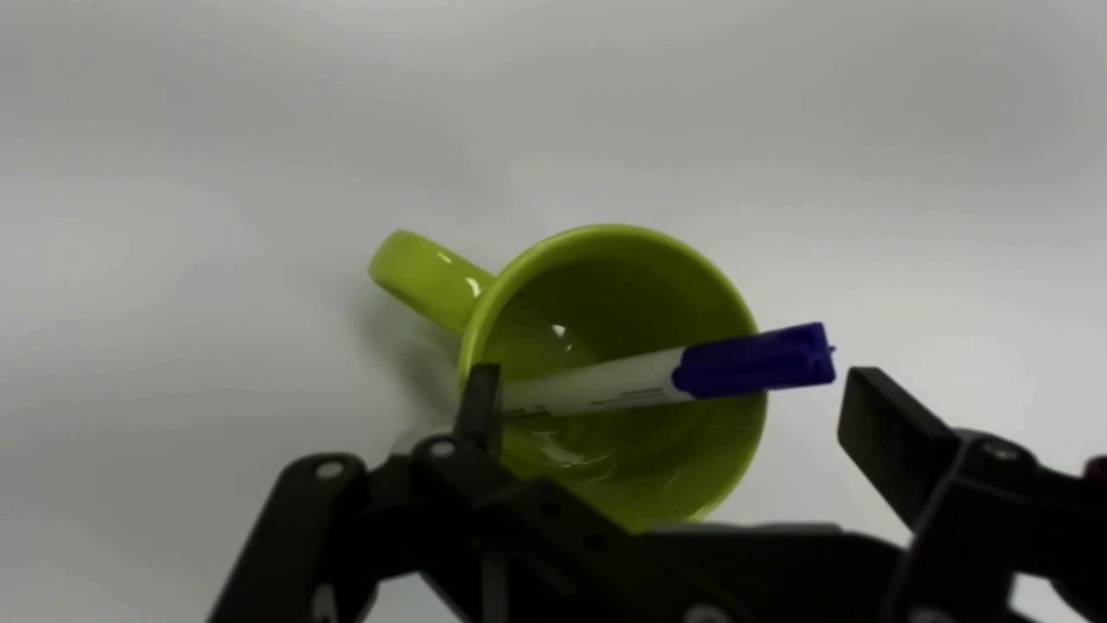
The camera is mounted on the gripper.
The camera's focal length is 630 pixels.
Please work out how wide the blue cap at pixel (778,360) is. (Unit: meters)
About 0.014 m.
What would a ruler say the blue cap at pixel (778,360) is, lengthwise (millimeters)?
About 40 mm.
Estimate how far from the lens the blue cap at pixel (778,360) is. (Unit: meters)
About 0.151 m.
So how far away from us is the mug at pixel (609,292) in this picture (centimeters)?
About 22.4 cm.
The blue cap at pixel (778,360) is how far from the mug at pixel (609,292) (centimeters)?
About 8.3 cm.
